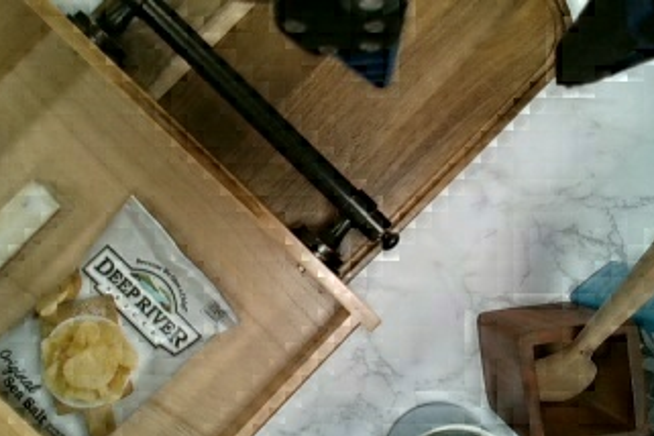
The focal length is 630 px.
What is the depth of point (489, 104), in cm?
54.8
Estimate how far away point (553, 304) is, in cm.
55.8
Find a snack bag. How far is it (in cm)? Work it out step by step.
Position in the image: (113, 331)
Opposite edges: (60, 289), (158, 387)
Span in the image = √((158 - 60)² + (387 - 289)²) = 139 px
Actual span ≈ 10.8 cm
Distance from the camera = focal length · actual span / span in the image = 630 · 10.8 / 139 = 48.9 cm
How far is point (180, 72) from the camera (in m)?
0.534
